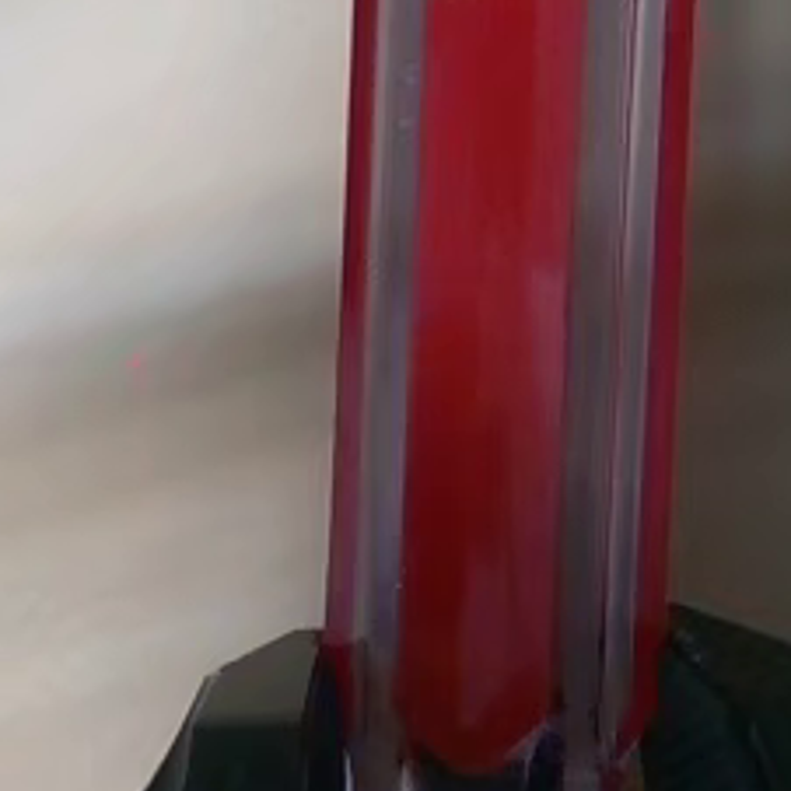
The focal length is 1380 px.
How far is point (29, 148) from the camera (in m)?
0.124
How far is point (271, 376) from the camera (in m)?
0.117
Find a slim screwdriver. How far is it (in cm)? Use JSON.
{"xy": [505, 292], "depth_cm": 8.5}
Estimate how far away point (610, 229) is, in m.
0.086
